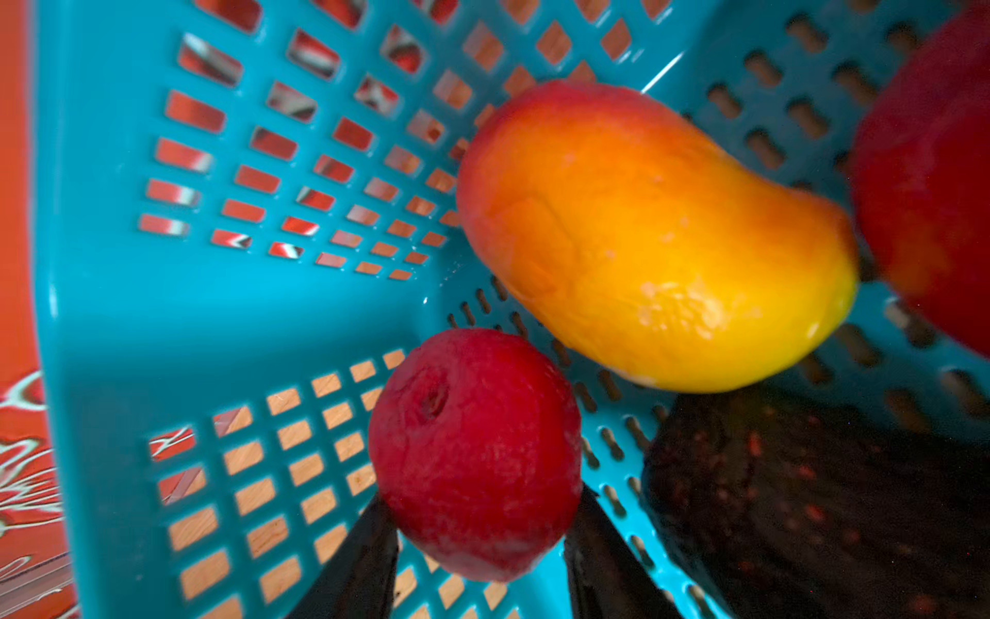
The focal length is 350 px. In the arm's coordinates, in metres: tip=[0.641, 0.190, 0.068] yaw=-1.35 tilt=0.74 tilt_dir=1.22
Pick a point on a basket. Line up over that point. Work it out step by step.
Basket: at (214, 321)
Spot straight below the gripper: (479, 496)
Error right in the picture ≈ -0.072 m
Error up in the picture ≈ 0.043 m
Picture right, in the arm's axes = (cos(yaw), sin(yaw)) = (cos(-1.35), sin(-1.35)) = (0.219, -0.976)
Picture up, in the arm's axes = (-sin(yaw), cos(yaw)) = (0.976, 0.219)
Move = error right * picture right + error up * picture up = -0.072 * (0.219, -0.976) + 0.043 * (0.976, 0.219) = (0.026, 0.080) m
New position = tip + move = (0.641, 0.190) + (0.026, 0.080) = (0.667, 0.270) m
Distance to move = sqrt(0.026^2 + 0.080^2) = 0.084 m
Lined up to begin with (within 0.02 m)? 0.084 >= 0.02, so no
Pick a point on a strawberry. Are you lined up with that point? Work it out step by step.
Strawberry: at (475, 455)
Spot straight below the gripper: (479, 496)
Error right in the picture ≈ 0.010 m
Error up in the picture ≈ 0.020 m
Picture right, in the arm's axes = (cos(yaw), sin(yaw)) = (cos(-1.35), sin(-1.35)) = (0.219, -0.976)
Picture up, in the arm's axes = (-sin(yaw), cos(yaw)) = (0.976, 0.219)
Move = error right * picture right + error up * picture up = 0.010 * (0.219, -0.976) + 0.020 * (0.976, 0.219) = (0.022, -0.005) m
New position = tip + move = (0.641, 0.190) + (0.022, -0.005) = (0.663, 0.185) m
Distance to move = sqrt(0.022^2 + (-0.005)^2) = 0.023 m
Lined up (within 0.02 m)? 0.023 >= 0.02, so no
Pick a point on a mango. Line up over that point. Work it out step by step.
Mango: at (642, 236)
Spot straight below the gripper: (479, 496)
Error right in the picture ≈ 0.040 m
Error up in the picture ≈ 0.064 m
Picture right, in the arm's axes = (cos(yaw), sin(yaw)) = (cos(-1.35), sin(-1.35)) = (0.219, -0.976)
Picture up, in the arm's axes = (-sin(yaw), cos(yaw)) = (0.976, 0.219)
Move = error right * picture right + error up * picture up = 0.040 * (0.219, -0.976) + 0.064 * (0.976, 0.219) = (0.071, -0.025) m
New position = tip + move = (0.641, 0.190) + (0.071, -0.025) = (0.712, 0.165) m
Distance to move = sqrt(0.071^2 + (-0.025)^2) = 0.075 m
Lined up to begin with (within 0.02 m)? 0.075 >= 0.02, so no
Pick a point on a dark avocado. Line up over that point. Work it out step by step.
Dark avocado: at (803, 483)
Spot straight below the gripper: (479, 496)
Error right in the picture ≈ 0.064 m
Error up in the picture ≈ 0.026 m
Picture right, in the arm's axes = (cos(yaw), sin(yaw)) = (cos(-1.35), sin(-1.35)) = (0.219, -0.976)
Picture up, in the arm's axes = (-sin(yaw), cos(yaw)) = (0.976, 0.219)
Move = error right * picture right + error up * picture up = 0.064 * (0.219, -0.976) + 0.026 * (0.976, 0.219) = (0.039, -0.057) m
New position = tip + move = (0.641, 0.190) + (0.039, -0.057) = (0.680, 0.133) m
Distance to move = sqrt(0.039^2 + (-0.057)^2) = 0.069 m
Lined up to begin with (within 0.02 m)? 0.069 >= 0.02, so no
